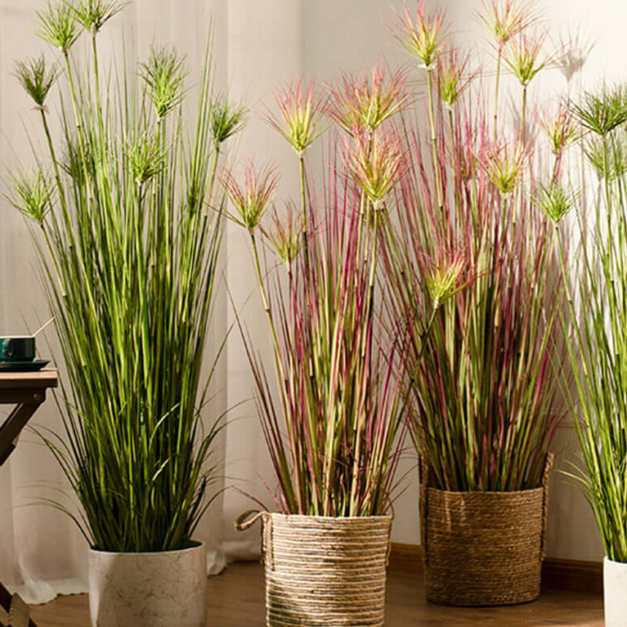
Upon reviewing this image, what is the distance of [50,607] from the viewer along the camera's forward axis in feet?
10.7

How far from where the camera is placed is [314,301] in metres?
2.85

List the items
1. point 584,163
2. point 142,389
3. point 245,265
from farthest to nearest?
point 245,265, point 584,163, point 142,389

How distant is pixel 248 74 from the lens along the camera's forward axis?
397cm

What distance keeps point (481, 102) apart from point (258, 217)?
1.09 metres

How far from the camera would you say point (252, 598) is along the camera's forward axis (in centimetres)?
339

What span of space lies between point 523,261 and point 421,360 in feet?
1.49

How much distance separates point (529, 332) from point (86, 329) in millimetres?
1195

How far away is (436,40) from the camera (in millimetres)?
3399

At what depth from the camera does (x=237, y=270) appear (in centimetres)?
396

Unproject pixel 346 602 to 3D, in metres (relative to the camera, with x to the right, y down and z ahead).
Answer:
(0.08, 0.67, 2.85)

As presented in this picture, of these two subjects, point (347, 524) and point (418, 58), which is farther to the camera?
point (418, 58)

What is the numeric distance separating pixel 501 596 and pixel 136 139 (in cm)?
152

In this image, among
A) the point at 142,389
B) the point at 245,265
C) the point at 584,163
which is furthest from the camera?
the point at 245,265

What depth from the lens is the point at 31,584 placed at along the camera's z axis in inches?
131

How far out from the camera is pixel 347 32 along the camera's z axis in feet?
13.0

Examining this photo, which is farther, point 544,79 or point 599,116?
point 544,79

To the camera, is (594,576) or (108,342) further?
(594,576)

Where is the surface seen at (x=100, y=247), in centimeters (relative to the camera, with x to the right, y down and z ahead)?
(-48, -15, 278)

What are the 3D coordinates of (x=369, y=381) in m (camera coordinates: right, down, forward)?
(0.13, 0.16, 2.84)

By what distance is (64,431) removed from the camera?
344 cm

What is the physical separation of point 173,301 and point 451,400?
855 mm

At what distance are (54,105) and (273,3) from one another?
96 cm
